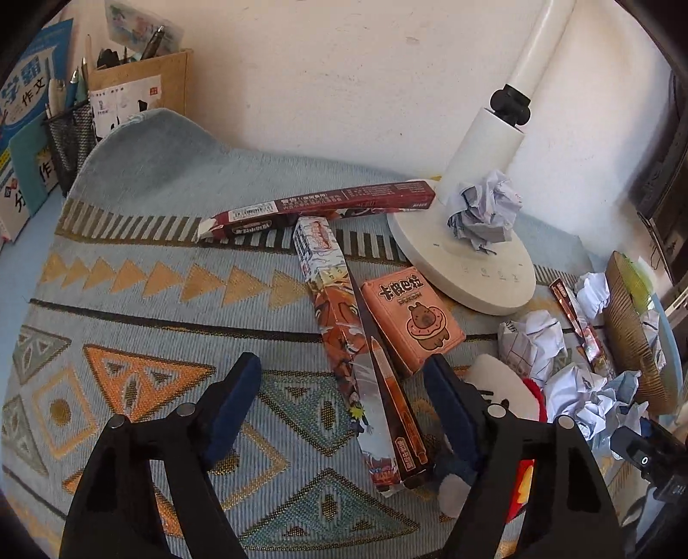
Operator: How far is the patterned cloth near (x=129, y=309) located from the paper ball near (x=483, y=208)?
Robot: They're about 9.5 inches apart.
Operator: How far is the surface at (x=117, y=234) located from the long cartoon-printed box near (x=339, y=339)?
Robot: They're about 7.0 inches apart.
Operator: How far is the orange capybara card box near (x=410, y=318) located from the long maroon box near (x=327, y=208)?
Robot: They're about 3.4 inches apart.
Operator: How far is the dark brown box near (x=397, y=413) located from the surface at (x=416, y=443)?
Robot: They're about 0.7 inches apart.
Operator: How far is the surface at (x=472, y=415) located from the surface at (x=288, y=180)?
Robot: They're about 8.5 inches apart.
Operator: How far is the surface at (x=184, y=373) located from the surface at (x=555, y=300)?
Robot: They're about 13.0 inches apart.
